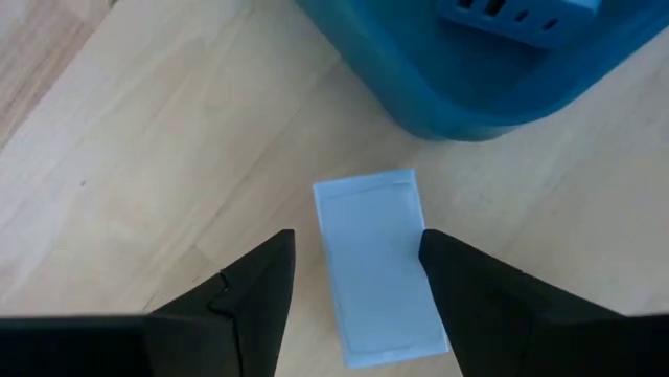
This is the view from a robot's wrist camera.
<question>Before approaching the dark teal tray at pixel (x=491, y=72), how far must I move horizontally and vertically to be lined up? I need it in mm.</question>
<answer>Right 49 millimetres; up 51 millimetres</answer>
<question>Find the distance between the dark teal tray at pixel (x=491, y=72) and the camera. I need it in mm.</question>
<answer>126 millimetres</answer>
